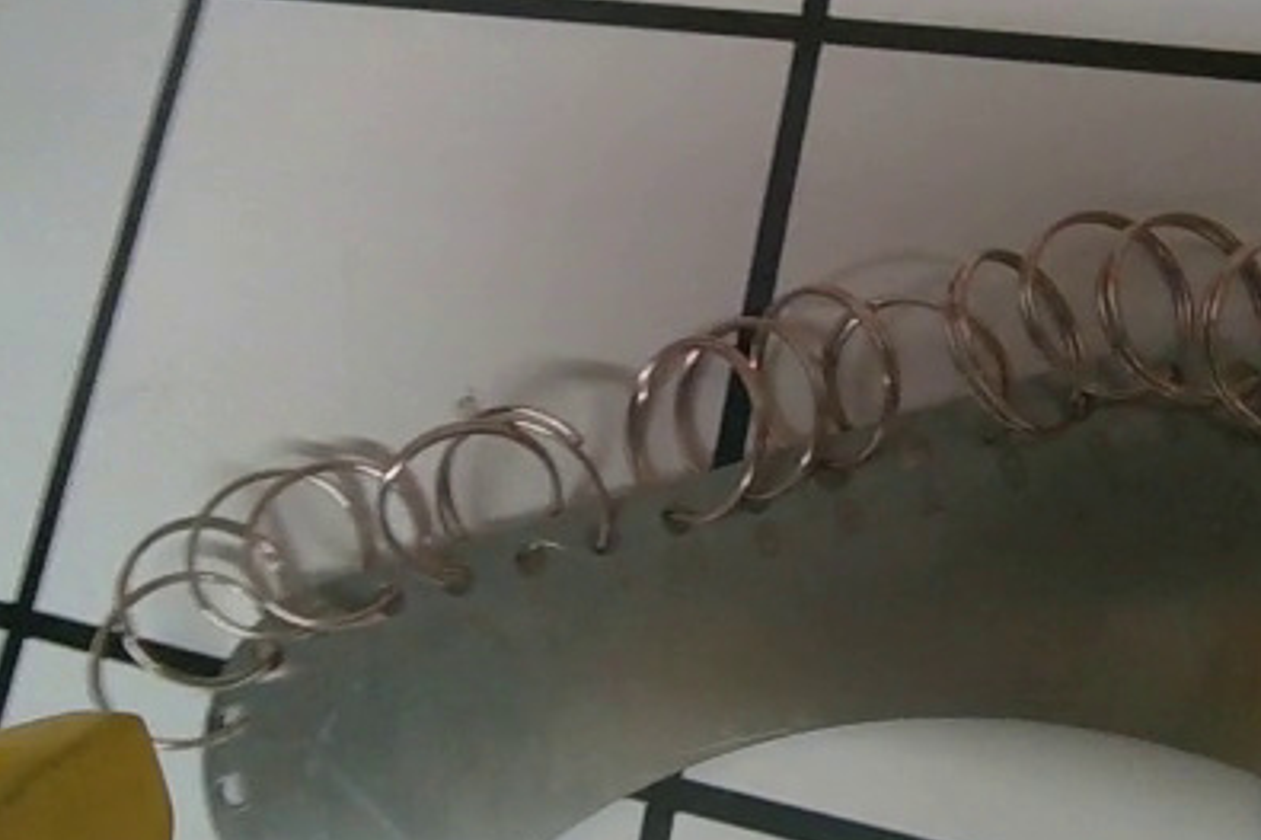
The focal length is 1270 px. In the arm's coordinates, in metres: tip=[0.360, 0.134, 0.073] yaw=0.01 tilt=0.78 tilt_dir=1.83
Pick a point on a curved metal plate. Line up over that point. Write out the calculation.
Curved metal plate: at (1007, 554)
Going straight down, the gripper lands at: (891, 736)
Offset right in the image ≈ 0.014 m
Offset up in the image ≈ 0.020 m
Image right, in the arm's axes = (cos(yaw), sin(yaw)) = (cos(0.01), sin(0.01)) = (1.000, 0.010)
Image up, in the arm's axes = (-sin(yaw), cos(yaw)) = (-0.010, 1.000)
Move = offset right * image right + offset up * image up = 0.014 * (1.000, 0.010) + 0.020 * (-0.010, 1.000) = (0.014, 0.020) m
Goal = tip + move = (0.360, 0.134) + (0.014, 0.020) = (0.374, 0.154) m
Length of the move = sqrt(0.014^2 + 0.020^2) = 0.024 m
Lined up before moving (within 0.02 m)? 0.024 >= 0.02, so no
